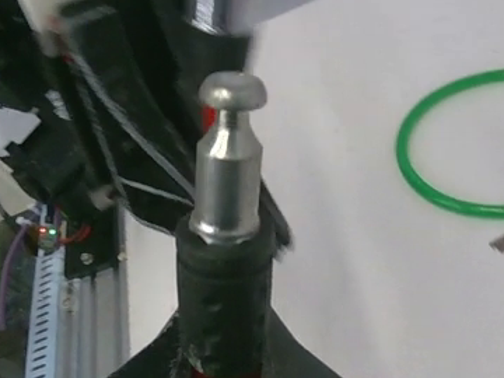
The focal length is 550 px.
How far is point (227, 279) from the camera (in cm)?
8.8
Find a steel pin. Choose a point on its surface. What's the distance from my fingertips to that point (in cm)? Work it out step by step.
Where the fingertips would meet: at (227, 306), depth ~ 14.9 cm
Steel pin: at (231, 154), depth ~ 8.2 cm
Forward = object depth - fingertip depth = 8.2 - 14.9 = -6.7 cm
Right of the fingertips ~ 0.1 cm
Down from the fingertips ~ -3.1 cm
Distance = sqrt(forward**2 + right**2 + down**2) = sqrt((-6.7)**2 + 0.1**2 + (-3.1)**2) = 7.4 cm
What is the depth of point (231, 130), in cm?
8.1
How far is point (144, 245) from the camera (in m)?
0.617
